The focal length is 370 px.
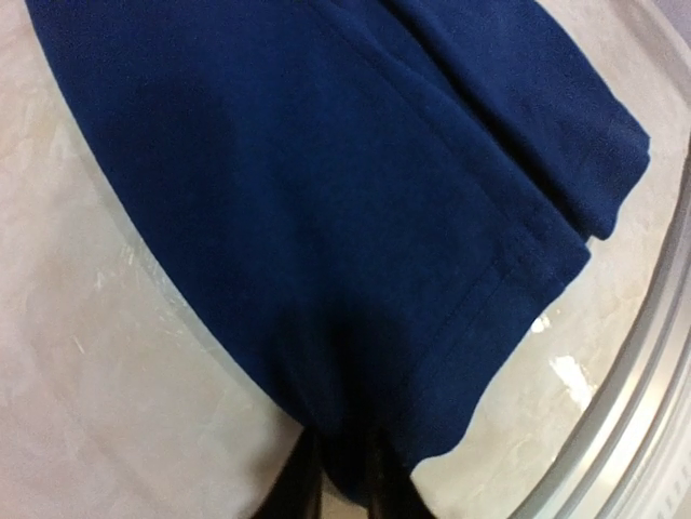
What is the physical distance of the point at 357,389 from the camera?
102mm

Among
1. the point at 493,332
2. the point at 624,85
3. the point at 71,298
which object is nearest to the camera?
the point at 71,298

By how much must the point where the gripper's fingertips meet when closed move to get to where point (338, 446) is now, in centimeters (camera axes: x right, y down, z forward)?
(-0.2, 0.3, 0.5)

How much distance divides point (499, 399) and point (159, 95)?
0.152 metres

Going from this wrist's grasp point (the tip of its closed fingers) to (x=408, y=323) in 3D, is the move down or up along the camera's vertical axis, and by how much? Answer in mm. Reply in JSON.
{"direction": "up", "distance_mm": 32}

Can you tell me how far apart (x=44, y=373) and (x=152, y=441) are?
0.040 metres

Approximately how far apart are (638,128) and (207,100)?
21.1 centimetres

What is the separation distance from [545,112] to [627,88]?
11.1 cm

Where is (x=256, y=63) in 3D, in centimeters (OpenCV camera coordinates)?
(-3.0, -6.5, 11.2)

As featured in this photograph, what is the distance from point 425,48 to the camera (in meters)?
0.130

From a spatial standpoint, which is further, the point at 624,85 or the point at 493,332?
the point at 624,85

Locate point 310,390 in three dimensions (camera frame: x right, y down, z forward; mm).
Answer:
(-9, 38, 98)

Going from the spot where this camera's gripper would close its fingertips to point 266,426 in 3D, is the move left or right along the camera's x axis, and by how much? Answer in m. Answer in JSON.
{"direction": "left", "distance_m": 0.022}

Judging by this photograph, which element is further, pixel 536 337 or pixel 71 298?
pixel 536 337

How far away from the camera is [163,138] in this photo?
0.101 metres

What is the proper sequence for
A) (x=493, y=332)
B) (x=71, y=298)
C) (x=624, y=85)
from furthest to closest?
1. (x=624, y=85)
2. (x=493, y=332)
3. (x=71, y=298)

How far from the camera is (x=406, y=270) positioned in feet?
0.365

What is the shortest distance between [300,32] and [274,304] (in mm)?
98

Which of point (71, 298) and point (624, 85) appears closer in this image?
point (71, 298)

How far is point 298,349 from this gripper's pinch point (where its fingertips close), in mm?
30

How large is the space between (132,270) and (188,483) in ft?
0.210

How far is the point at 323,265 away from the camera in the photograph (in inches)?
4.19

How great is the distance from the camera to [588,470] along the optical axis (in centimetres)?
11.4

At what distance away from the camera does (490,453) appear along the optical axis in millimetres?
107

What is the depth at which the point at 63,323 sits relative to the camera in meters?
0.086

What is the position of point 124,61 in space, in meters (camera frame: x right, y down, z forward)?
(-0.076, -0.067, 0.101)

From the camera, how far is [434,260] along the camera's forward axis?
0.114 meters
